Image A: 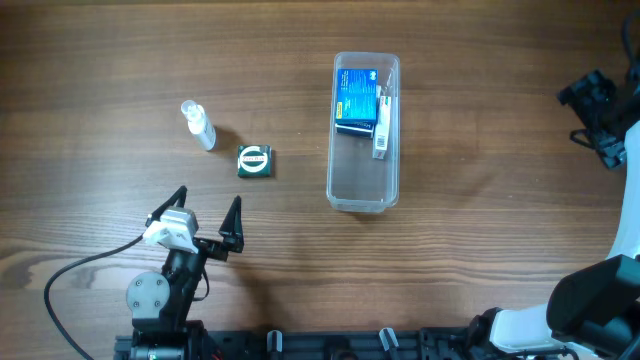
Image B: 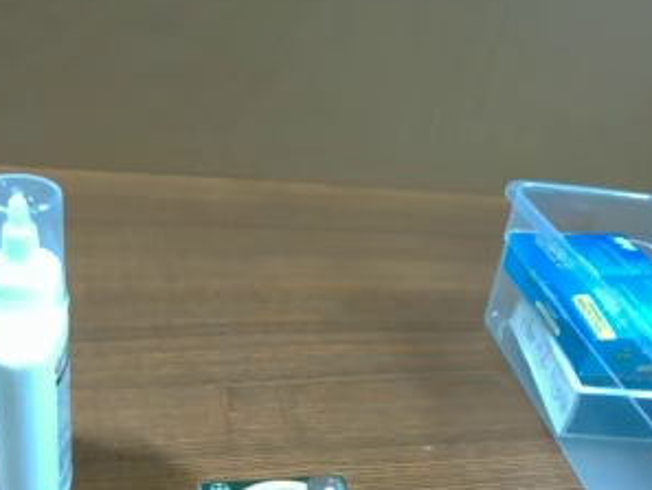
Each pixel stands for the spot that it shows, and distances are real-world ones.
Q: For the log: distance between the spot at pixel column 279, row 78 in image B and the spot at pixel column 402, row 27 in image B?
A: 11.0cm
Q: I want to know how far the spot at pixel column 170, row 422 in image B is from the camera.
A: 35.4cm
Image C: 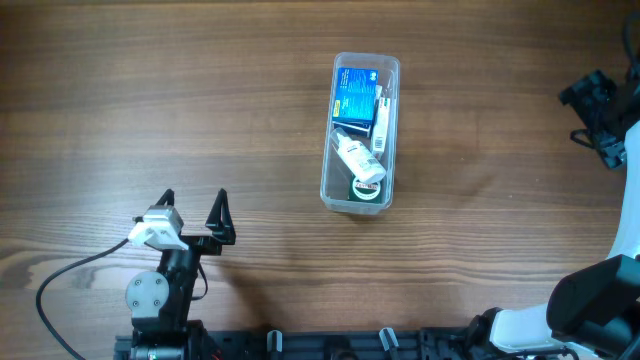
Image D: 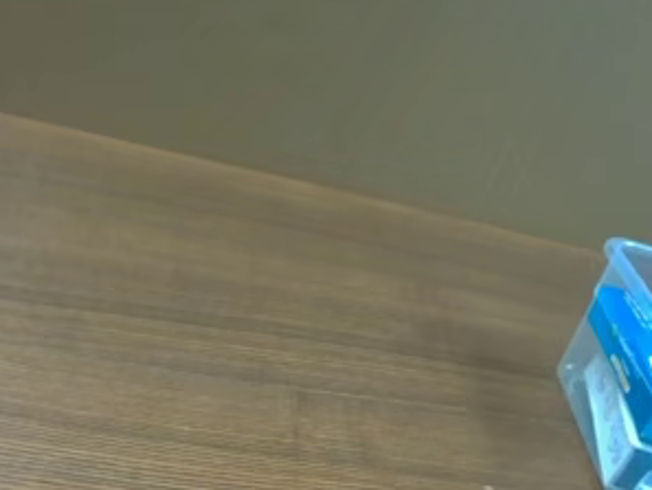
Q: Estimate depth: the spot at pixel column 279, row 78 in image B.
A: 59.0cm
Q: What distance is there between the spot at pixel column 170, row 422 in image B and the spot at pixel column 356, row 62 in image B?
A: 35.8cm
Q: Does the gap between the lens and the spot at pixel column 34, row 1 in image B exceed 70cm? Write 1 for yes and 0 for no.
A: 0
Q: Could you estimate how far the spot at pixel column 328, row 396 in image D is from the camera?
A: 39.2cm
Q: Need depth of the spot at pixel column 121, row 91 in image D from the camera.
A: 57.2cm
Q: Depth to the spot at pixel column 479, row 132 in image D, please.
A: 61.8cm
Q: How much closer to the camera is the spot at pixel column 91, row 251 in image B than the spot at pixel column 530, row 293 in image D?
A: 8.8cm
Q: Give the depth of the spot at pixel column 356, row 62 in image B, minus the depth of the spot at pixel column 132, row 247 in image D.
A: 13.8cm
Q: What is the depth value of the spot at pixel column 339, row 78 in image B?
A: 60.1cm
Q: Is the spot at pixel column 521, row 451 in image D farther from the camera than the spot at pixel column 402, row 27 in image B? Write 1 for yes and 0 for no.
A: 0
